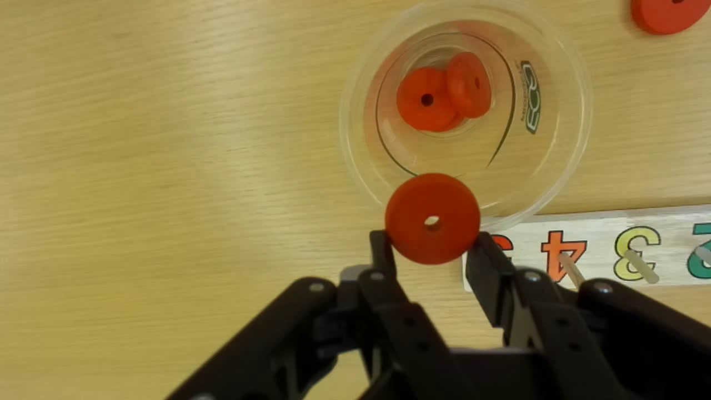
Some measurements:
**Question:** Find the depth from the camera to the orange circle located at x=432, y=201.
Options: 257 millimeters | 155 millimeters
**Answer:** 155 millimeters

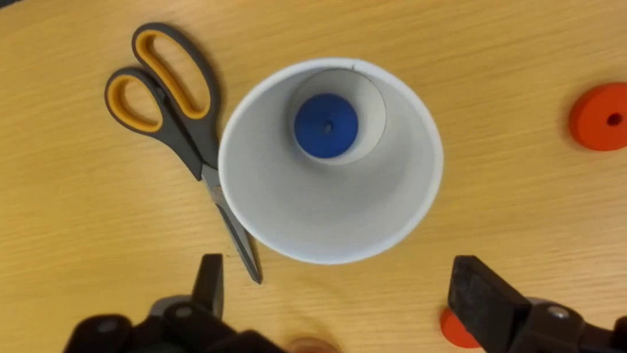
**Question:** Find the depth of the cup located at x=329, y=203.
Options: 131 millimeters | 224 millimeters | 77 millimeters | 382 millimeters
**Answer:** 224 millimeters

